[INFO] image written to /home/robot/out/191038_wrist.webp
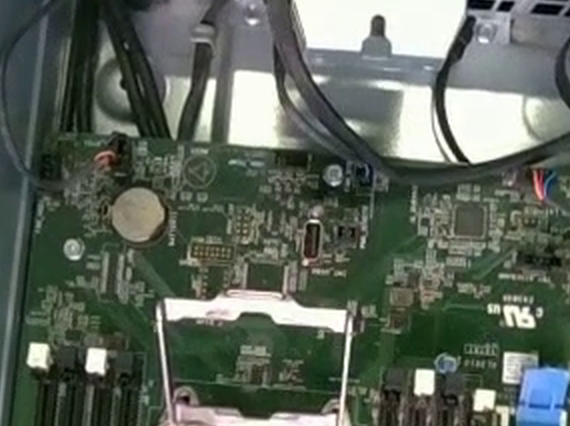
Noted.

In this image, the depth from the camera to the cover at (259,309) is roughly 11.3 inches.
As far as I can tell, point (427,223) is 11.7 inches from the camera.
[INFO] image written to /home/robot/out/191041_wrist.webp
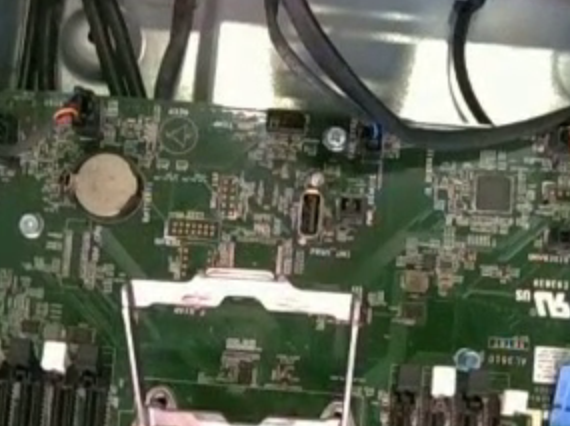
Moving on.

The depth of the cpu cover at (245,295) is 9.6 inches.
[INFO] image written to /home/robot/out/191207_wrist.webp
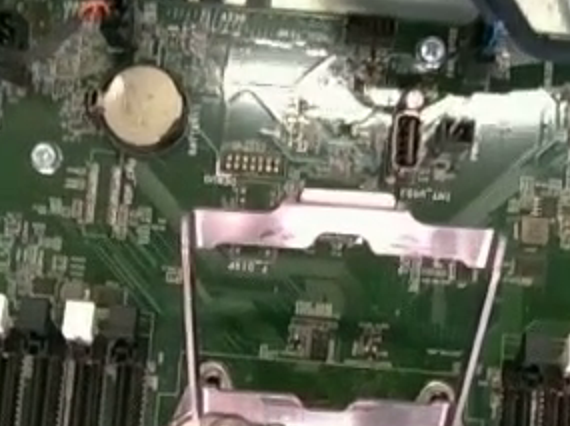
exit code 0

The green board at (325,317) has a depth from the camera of 7.7 inches.
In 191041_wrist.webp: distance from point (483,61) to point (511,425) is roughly 4.8 inches
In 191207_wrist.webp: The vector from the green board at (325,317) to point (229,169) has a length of 1.7 inches.
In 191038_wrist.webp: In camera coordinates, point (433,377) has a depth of 10.7 inches.
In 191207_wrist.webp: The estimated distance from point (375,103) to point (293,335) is 2.4 inches.
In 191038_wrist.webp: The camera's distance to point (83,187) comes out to 11.9 inches.
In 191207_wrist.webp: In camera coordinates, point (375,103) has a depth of 8.0 inches.
